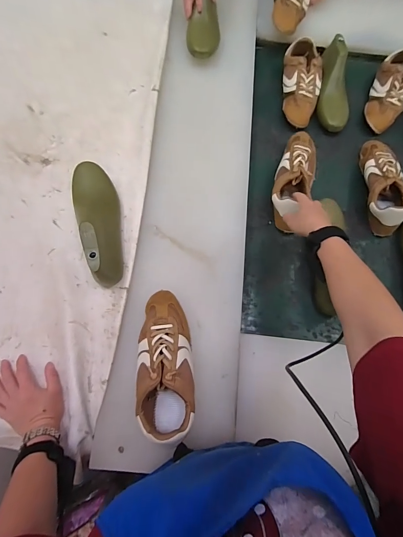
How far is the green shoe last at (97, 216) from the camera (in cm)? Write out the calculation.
Edge pixels: (86, 161), (112, 287)
Actual span across the view ≈ 25.0 cm
Span in pixels = √((112 − 86)² + (287 − 161)²) = 129 px
Focal length ≈ 290 px
Distance from the camera = focal length × actual span ÷ span in pixels = 290 × 25.0 ÷ 129 = 56.2 cm
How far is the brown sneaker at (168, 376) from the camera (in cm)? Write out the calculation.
Edge pixels: (165, 290), (164, 443)
Actual span across the view ≈ 26.9 cm
Span in pixels = √((165 − 164)² + (443 − 290)²) = 153 px
Distance from the camera = focal length × actual span ÷ span in pixels = 290 × 26.9 ÷ 153 = 51.0 cm
